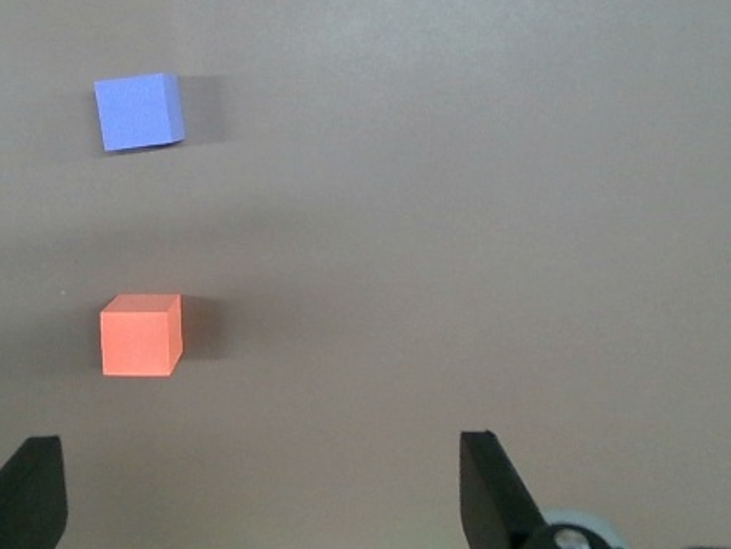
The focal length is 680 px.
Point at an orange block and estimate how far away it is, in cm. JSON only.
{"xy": [143, 337], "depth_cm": 61.3}
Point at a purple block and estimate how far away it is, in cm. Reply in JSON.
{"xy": [140, 112], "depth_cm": 58.4}
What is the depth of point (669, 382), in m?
0.672
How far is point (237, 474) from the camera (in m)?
0.700
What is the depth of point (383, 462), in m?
0.694
